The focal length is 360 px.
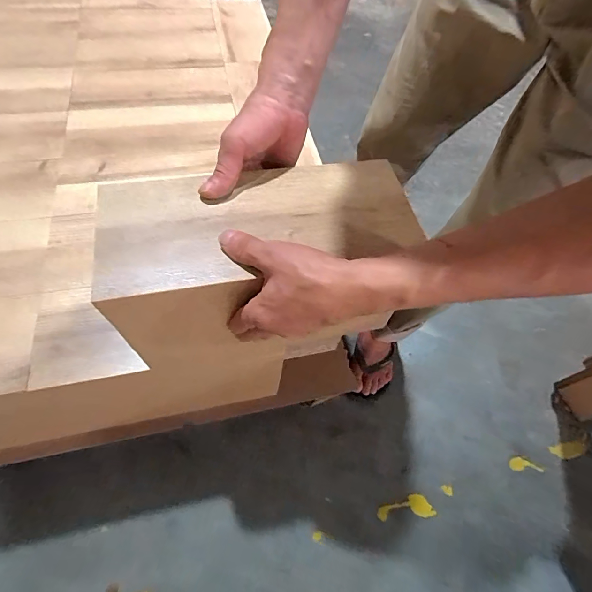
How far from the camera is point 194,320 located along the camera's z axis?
349 millimetres

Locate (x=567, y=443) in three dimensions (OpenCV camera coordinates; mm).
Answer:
(632, 342, 842)

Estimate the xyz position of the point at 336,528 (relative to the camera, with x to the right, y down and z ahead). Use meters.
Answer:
(0.079, 0.450, 0.701)

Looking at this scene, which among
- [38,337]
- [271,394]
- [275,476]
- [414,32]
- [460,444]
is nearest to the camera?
[38,337]

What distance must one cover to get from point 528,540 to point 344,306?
0.794 metres

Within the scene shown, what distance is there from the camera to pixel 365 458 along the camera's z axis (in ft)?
2.517

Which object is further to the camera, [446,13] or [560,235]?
[446,13]

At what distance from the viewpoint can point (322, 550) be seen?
68.8 centimetres

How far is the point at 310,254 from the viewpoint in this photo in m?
0.271

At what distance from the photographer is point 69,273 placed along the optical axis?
1.622 feet

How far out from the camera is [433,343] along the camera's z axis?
966 mm

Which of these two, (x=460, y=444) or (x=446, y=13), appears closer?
(x=446, y=13)

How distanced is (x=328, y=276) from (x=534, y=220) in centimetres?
14.2

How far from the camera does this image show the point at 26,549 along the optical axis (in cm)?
65.1

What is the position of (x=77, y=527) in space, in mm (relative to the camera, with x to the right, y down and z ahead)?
(-408, 432, 676)

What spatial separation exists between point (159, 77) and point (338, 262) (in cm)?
72.3

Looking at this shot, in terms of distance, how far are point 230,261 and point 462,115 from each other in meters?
0.468

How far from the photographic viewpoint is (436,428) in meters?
0.845

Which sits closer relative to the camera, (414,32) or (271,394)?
(414,32)

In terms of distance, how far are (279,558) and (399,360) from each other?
0.499 metres

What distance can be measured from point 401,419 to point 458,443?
0.138m

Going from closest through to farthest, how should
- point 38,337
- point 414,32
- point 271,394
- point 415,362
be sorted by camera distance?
point 38,337 < point 414,32 < point 271,394 < point 415,362

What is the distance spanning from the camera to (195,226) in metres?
0.334
